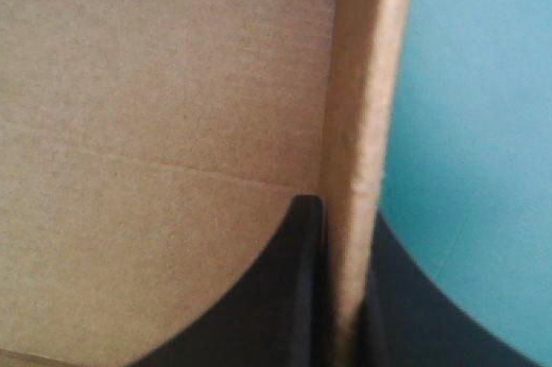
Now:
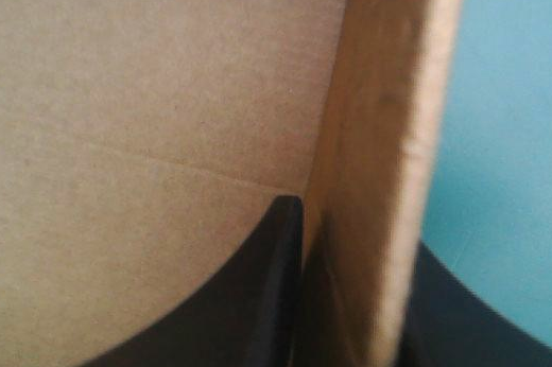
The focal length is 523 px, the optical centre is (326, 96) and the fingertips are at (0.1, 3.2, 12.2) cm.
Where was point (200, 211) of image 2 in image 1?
[214, 210]
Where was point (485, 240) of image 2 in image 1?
[478, 242]
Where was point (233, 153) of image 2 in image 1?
[240, 156]
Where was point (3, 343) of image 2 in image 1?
[52, 336]
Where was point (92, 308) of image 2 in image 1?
[127, 301]
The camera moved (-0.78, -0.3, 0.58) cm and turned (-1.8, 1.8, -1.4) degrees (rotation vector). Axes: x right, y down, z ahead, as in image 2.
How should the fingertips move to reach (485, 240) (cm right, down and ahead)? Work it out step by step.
Same point in image 1: (478, 242)
Lens distortion: small
Corrected for the turn = (478, 242) rotated by (1.8, -1.8, 1.4) degrees = (456, 227)
Parallax in x = 456 - 485 = -29 px
Pixels from centre = 456 - 326 = 130 px
Depth = (focal length * move right - pixels from centre * move ahead) / parallax = (523 * (-0.78) - 130 * 0.58) / (-29) = (-407.94 - 75.4) / (-29) = -483.34 / (-29) = 16.7 cm
Right of the camera = (x - centre x) * depth / focal length = (485 - 326) * 16.7 / 523 = 5.1 cm
Down from the camera = (y - centre y) * depth / focal length = (240 - 96) * 16.7 / 523 = 4.6 cm
Offset = (right, down, depth) - fingertips = (5.1, 4.6, 16.7) - (0.1, 3.2, 12.2) = (5.0, 1.4, 4.5) cm
Between the fingers? no
